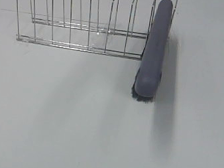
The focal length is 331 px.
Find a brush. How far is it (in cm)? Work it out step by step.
Position in the image: (153, 46)
Endpoints: (144, 47), (164, 52)
Apparent size = √((164 - 144)² + (52 - 47)²) = 21 px
Actual size ≈ 3.2 cm
Depth = focal length · actual size / apparent size = 331 · 3.2 / 21 = 50.4 cm
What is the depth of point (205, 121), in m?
0.518
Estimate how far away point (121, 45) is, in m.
0.669
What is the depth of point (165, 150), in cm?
47.2
